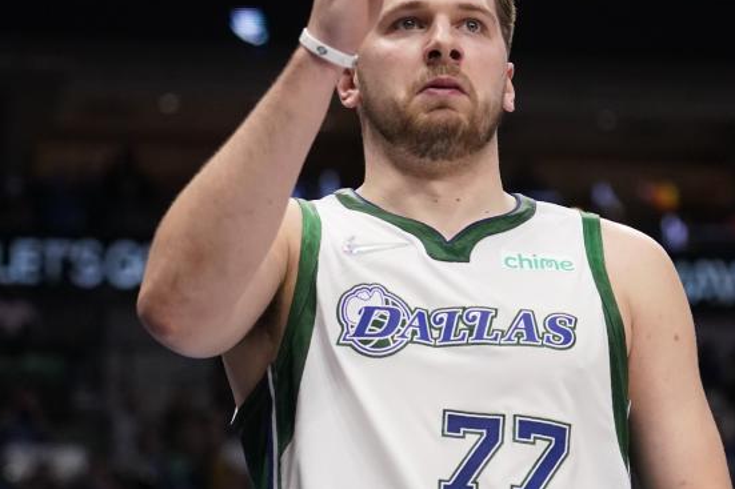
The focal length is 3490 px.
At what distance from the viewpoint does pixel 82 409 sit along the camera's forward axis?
35.6 metres

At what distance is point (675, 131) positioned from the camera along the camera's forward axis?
52.4 m

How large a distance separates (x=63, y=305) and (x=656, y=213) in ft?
23.6

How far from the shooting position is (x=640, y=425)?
5.82 metres

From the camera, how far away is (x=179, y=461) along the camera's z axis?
2998cm

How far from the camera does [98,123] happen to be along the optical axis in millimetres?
52159

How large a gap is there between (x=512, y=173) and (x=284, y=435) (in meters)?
42.7

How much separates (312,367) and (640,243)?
838mm

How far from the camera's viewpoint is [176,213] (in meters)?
5.03

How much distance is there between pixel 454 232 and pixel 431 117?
0.80 feet

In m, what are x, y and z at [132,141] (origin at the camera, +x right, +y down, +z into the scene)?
(-3.60, -1.57, 53.56)

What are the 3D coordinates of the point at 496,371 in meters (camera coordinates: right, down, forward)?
(0.20, 0.20, 5.42)

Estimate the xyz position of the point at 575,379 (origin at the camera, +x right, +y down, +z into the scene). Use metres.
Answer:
(0.33, 0.21, 5.49)

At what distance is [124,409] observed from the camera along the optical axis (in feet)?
116

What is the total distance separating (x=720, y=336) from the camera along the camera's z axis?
39.8 m

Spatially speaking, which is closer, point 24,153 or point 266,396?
point 266,396

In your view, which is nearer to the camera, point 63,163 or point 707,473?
point 707,473

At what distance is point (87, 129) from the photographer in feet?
173

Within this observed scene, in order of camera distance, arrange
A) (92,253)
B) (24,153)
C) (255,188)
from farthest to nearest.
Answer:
(24,153), (92,253), (255,188)

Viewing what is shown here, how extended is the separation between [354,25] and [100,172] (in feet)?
139

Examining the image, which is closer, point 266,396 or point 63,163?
point 266,396

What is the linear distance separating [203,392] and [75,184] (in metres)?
5.39

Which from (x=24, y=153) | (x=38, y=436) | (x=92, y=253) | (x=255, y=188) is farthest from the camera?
(x=24, y=153)
